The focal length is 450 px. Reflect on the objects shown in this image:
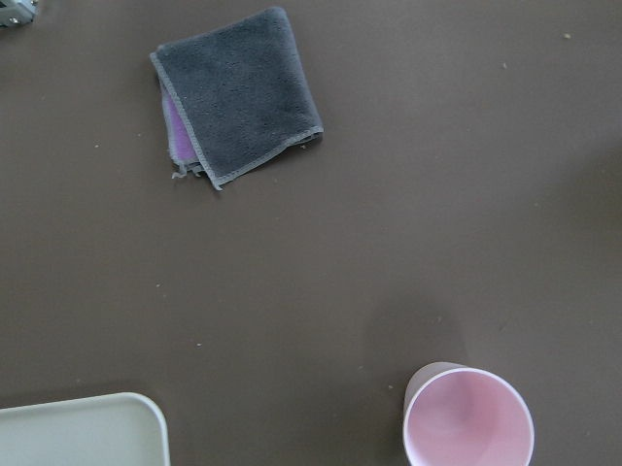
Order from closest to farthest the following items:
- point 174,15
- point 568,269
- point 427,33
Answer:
point 568,269
point 427,33
point 174,15

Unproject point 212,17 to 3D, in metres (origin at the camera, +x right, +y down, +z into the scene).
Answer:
(-0.090, -0.193, 0.406)

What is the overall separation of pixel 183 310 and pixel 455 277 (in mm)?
226

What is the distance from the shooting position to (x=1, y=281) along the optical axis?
39.7 cm

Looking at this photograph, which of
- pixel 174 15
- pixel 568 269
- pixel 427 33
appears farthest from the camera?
pixel 174 15

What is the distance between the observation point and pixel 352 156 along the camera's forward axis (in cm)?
37.9

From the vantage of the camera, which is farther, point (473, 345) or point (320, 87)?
point (320, 87)

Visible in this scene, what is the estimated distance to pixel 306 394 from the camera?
0.360 meters

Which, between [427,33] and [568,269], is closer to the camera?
[568,269]

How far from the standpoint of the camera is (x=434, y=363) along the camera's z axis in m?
0.348

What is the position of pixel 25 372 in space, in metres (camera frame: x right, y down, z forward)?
(-0.246, 0.121, 0.385)

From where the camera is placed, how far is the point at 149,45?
0.408m

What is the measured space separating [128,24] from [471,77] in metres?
0.311

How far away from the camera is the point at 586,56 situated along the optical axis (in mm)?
369

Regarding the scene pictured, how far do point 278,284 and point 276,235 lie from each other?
0.041 m

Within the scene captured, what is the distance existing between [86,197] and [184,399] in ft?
0.639

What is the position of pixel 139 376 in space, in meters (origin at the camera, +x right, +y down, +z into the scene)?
(-0.144, 0.121, 0.375)

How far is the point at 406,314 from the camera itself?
360 millimetres

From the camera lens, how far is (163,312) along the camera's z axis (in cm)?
37.9

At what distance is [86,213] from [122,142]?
7.0cm

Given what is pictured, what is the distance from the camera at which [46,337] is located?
1.268ft

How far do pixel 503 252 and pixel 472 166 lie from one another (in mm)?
74

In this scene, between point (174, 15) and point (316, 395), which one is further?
point (174, 15)
